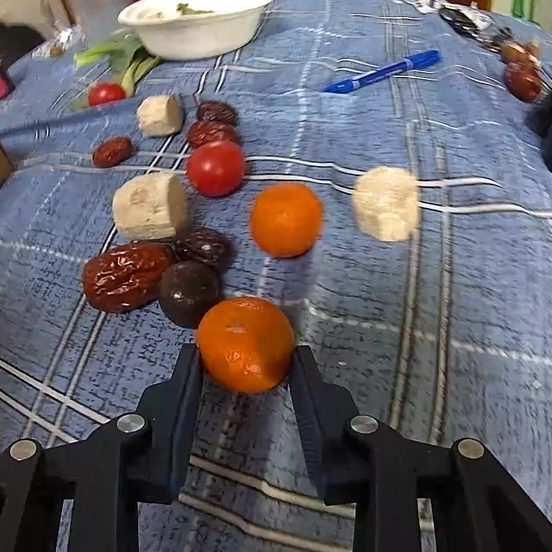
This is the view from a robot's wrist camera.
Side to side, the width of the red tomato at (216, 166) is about 3.0 cm.
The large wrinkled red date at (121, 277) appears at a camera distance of 14.6 cm.
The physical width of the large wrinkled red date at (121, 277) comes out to 2.8 cm.
